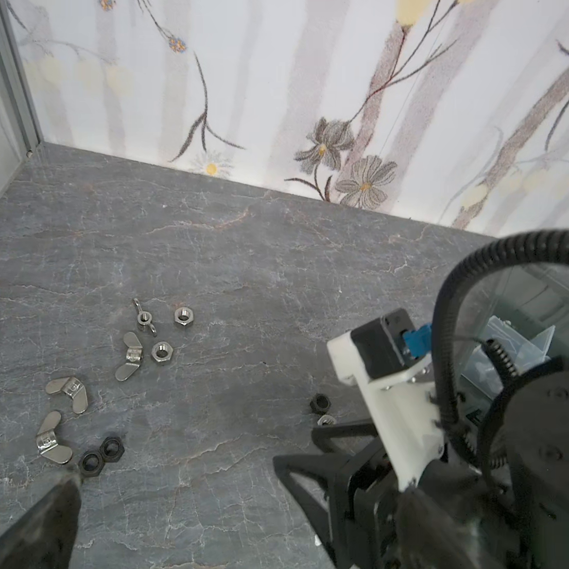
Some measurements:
<question>Please state whether the silver nut seen at column 162, row 350 is down or up from the black nut seen at column 111, row 449 in the image frame.</question>
<answer>up</answer>
<question>jaws right of the black nut seen at column 111, row 449?</question>
<answer>yes</answer>
<question>To avoid the silver nut seen at column 162, row 350, does the gripper go right or left?</question>
<answer>right</answer>
<question>Does a 5 inches forward stroke of the gripper carry the fingertips past the silver nut seen at column 162, row 350?</question>
<answer>no</answer>
